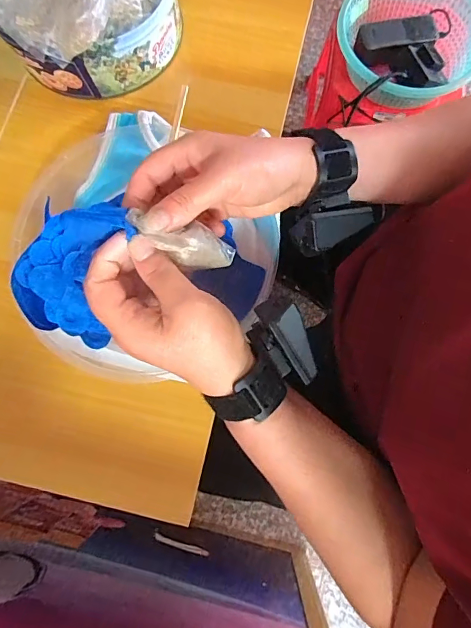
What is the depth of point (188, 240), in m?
0.281
